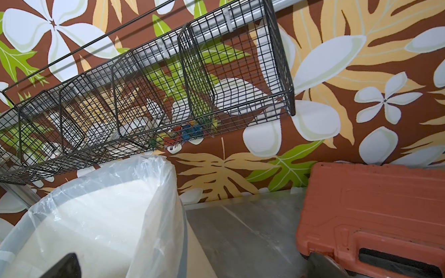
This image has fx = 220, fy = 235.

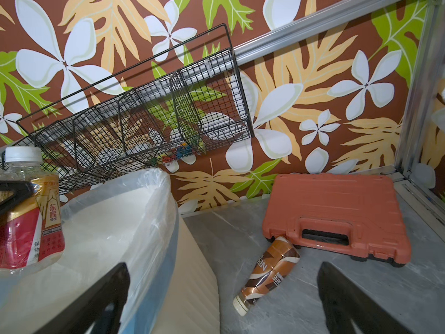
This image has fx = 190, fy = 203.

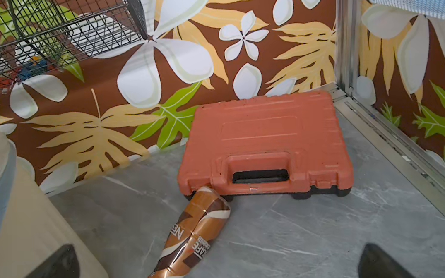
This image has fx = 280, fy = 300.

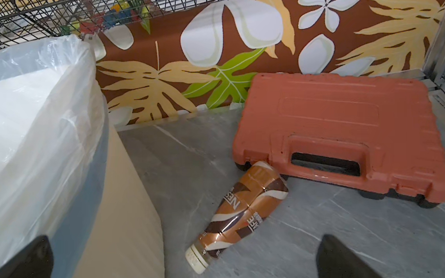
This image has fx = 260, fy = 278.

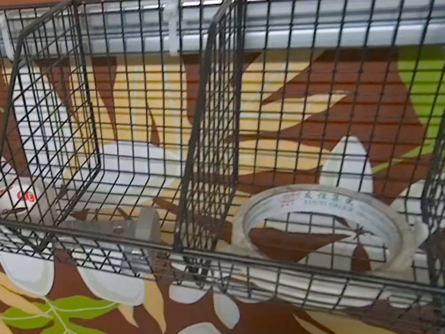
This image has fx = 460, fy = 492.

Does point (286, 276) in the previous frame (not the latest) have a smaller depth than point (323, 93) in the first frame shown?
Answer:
Yes.
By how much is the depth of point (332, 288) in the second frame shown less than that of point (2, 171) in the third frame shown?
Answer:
14.0 cm.
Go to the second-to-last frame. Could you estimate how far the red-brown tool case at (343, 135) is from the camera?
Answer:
Approximately 41.4 cm.
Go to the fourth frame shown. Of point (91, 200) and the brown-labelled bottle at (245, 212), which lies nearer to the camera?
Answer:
Point (91, 200).
